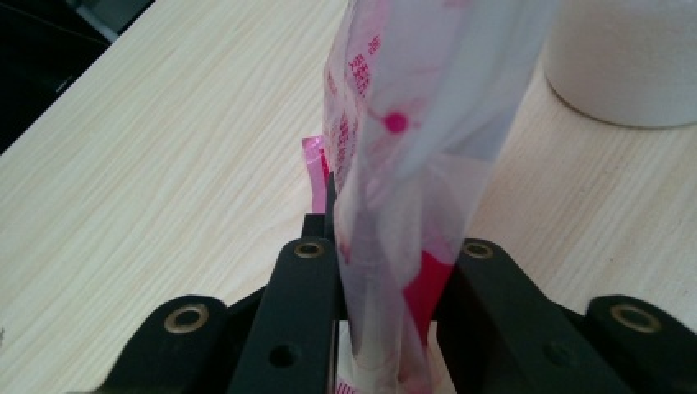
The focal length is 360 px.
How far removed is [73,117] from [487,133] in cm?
40.1

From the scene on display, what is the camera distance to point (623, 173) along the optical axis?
13.8 centimetres

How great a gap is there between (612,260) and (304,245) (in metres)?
0.115

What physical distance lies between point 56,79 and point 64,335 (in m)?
1.925

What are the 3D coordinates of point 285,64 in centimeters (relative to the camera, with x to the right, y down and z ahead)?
(-4.4, -9.2, 24.8)

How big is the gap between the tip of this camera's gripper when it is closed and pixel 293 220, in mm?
83

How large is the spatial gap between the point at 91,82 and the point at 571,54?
1.348 feet

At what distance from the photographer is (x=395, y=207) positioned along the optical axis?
64mm

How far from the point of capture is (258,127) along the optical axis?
0.229 meters

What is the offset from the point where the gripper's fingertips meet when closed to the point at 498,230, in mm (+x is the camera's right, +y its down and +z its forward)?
(52, 6, 33)

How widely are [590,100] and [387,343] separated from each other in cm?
13.4

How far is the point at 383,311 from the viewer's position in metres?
0.072

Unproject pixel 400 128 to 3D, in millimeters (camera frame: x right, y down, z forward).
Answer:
(9, -12, 61)

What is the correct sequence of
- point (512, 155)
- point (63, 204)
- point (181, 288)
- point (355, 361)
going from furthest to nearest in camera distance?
point (63, 204) → point (181, 288) → point (512, 155) → point (355, 361)

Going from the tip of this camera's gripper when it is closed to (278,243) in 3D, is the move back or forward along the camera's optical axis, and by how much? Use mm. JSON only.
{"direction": "forward", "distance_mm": 70}

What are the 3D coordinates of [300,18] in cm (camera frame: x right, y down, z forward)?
(-3.6, -13.4, 26.6)

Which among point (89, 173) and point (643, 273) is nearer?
point (643, 273)

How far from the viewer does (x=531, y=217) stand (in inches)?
5.65

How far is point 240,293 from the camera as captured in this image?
17.9 cm

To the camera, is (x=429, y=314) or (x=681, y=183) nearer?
(x=429, y=314)

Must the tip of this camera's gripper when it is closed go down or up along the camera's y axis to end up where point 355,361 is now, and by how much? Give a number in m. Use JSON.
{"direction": "down", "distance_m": 0.030}

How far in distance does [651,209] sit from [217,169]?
218 mm

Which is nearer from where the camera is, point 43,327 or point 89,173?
point 43,327

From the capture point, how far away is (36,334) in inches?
8.70

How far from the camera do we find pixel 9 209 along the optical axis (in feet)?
0.994

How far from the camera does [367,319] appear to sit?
74 millimetres

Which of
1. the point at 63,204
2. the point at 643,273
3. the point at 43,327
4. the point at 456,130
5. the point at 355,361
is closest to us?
the point at 456,130
